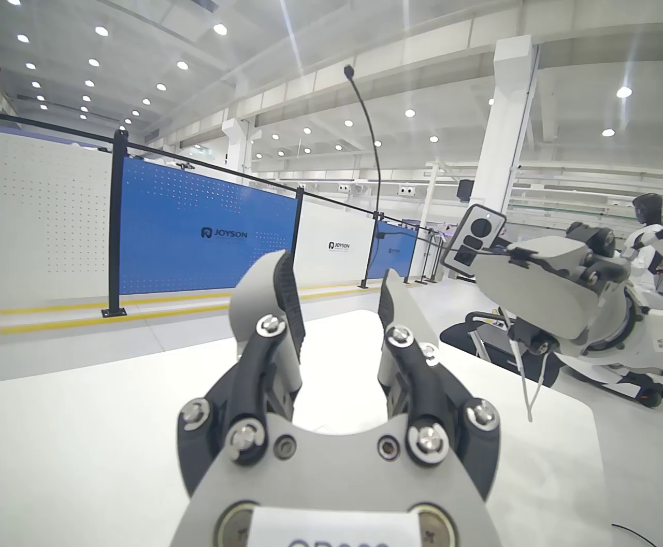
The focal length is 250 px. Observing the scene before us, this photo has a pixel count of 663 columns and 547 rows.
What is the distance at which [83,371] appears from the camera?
1.048 feet

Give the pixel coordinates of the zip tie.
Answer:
(371, 135)

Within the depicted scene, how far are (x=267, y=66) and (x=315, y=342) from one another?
588.7 centimetres

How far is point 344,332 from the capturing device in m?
0.610

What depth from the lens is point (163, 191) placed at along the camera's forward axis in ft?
5.421

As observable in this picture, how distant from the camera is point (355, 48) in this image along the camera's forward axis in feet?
14.499

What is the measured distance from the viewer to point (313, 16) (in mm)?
3826

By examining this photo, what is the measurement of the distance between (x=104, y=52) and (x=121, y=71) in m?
0.423

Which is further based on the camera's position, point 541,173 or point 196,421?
point 541,173

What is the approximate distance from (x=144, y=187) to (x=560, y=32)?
5895 millimetres

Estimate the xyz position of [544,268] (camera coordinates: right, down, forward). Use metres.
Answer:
(0.093, -0.002, 0.107)

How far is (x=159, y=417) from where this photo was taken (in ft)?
0.905

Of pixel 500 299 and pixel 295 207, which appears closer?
pixel 500 299

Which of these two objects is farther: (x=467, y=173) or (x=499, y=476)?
(x=467, y=173)

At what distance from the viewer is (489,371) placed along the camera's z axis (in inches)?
20.65

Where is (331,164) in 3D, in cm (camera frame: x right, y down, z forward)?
(-13.0, -262.3, 591.4)

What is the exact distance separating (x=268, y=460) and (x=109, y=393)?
1.233ft

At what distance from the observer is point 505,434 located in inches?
13.54
